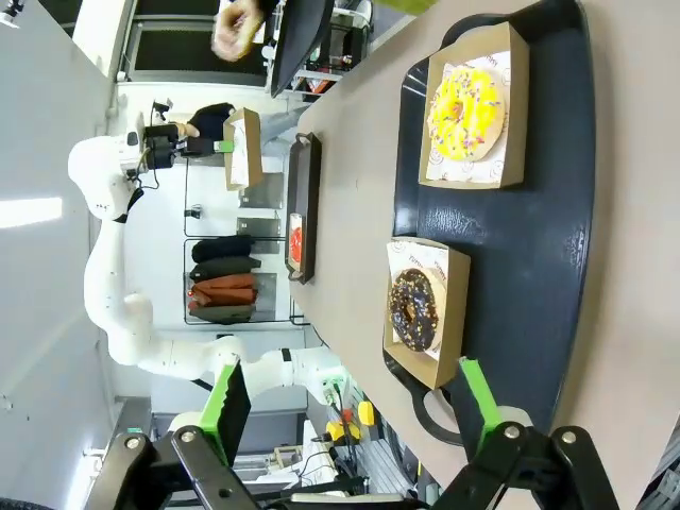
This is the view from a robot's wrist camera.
pixel (x=78, y=254) distance from viewpoint = 306 cm
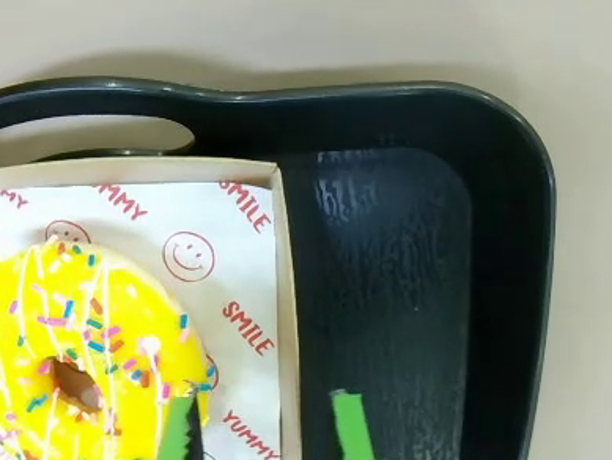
pixel (x=10, y=7) distance from viewpoint = 17 cm
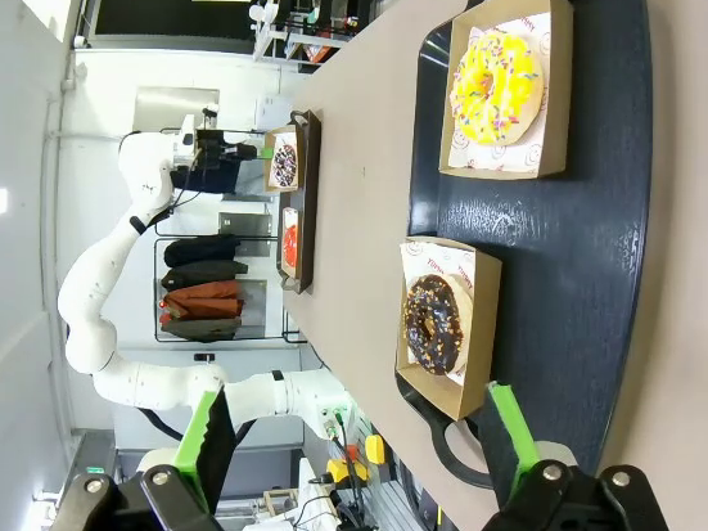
pixel (x=235, y=293) distance from viewpoint = 415 cm
